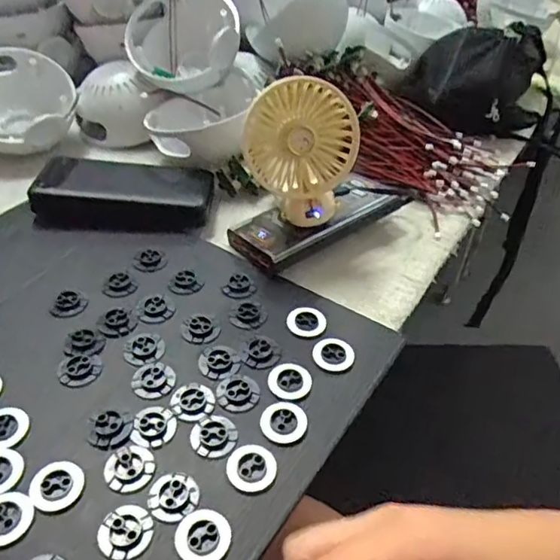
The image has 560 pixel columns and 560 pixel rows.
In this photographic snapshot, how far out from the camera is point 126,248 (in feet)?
1.511

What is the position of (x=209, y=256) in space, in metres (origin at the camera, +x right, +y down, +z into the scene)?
(-0.059, -0.020, 0.462)

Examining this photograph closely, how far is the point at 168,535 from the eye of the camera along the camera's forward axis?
0.292m

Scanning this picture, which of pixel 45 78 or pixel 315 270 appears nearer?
pixel 315 270

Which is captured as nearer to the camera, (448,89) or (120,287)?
(120,287)

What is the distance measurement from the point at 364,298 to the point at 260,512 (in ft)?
0.642

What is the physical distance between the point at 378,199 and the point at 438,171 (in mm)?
111

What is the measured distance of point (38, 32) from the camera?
1.937 ft

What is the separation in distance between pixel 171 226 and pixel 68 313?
118mm

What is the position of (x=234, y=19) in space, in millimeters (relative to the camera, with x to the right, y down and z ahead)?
(-46, -261, 554)

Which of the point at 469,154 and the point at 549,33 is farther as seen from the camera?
the point at 549,33

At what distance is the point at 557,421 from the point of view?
886 mm

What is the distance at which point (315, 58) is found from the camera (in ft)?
1.871

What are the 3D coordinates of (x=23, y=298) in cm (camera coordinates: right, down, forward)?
(-19.0, 1.4, 41.0)

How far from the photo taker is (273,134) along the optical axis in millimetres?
416

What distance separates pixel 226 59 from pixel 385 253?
25.3 centimetres

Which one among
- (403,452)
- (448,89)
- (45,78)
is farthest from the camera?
(403,452)

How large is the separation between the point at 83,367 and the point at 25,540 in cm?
11.1

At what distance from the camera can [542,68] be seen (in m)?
0.768

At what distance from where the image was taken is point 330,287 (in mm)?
442

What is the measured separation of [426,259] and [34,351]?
12.77 inches

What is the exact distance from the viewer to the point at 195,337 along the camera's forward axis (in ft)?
1.291

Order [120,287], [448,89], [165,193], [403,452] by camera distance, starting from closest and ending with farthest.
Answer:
[120,287], [165,193], [448,89], [403,452]
